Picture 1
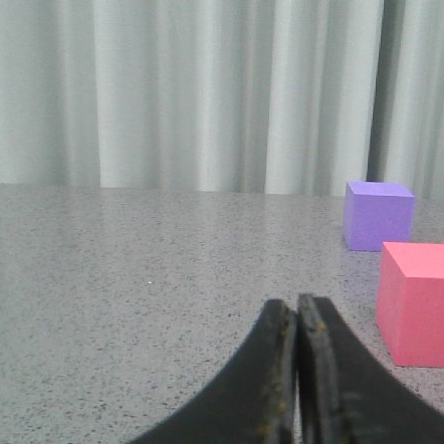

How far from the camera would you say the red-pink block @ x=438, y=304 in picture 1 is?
29.7cm
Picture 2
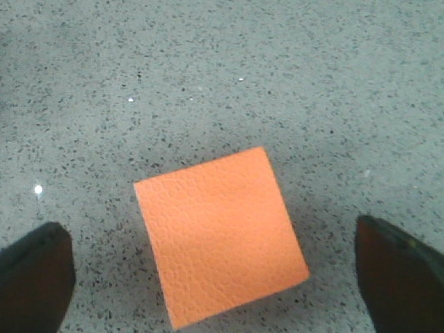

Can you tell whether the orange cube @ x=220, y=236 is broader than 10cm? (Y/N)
N
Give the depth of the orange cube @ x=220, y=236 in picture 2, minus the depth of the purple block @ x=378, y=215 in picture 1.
-32.5cm
